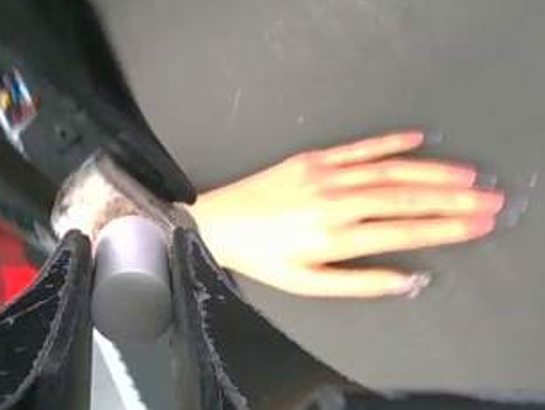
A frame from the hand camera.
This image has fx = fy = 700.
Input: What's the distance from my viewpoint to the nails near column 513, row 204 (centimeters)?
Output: 40.9 cm
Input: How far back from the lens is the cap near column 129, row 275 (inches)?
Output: 4.8 in
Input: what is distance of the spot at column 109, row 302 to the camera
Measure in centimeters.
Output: 12.4 cm
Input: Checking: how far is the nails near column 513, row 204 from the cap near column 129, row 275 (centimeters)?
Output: 32.5 cm
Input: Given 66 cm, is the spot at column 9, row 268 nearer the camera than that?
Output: yes
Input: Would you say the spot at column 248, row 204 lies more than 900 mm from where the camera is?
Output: no
